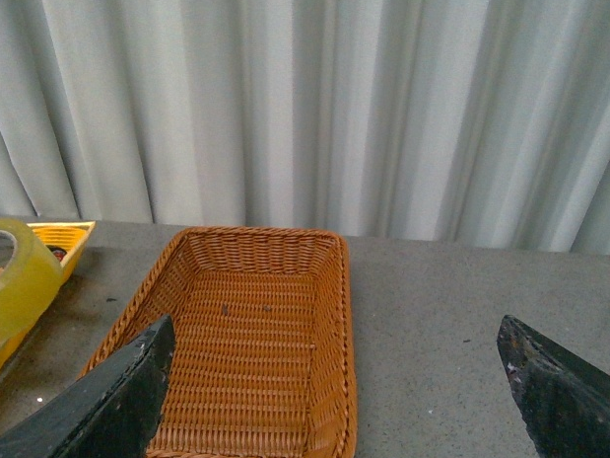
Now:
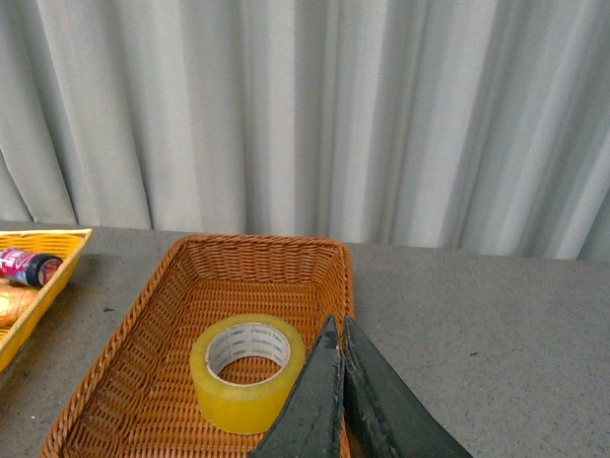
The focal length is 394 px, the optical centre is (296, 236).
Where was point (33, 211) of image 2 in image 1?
[36, 205]
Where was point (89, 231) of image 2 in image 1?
[92, 224]
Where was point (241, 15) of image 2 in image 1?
[241, 12]
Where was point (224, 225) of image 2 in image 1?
[224, 218]
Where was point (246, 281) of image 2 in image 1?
[246, 272]
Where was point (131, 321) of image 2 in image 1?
[134, 308]
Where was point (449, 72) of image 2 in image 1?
[444, 68]
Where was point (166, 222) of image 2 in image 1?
[167, 216]
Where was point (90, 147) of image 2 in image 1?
[92, 142]
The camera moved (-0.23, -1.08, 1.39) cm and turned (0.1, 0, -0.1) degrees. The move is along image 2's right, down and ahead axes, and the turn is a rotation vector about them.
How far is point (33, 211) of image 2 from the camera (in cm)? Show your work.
Match in image 1: (36, 205)
Lens distortion: small
Without the rotation = (36, 205) rotated by (-0.1, 0, 0.1) degrees = (36, 205)
Shift in y = 205 - 211 = -6 px, too small to triangulate
Estimated depth ~ 70.8 cm
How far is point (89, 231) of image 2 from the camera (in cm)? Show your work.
Match in image 1: (92, 224)
Lens distortion: small
Without the rotation = (92, 224) rotated by (-0.1, 0, 0.1) degrees = (92, 224)
Shift in y = 224 - 231 = -7 px, too small to triangulate
Estimated depth ~ 57.8 cm
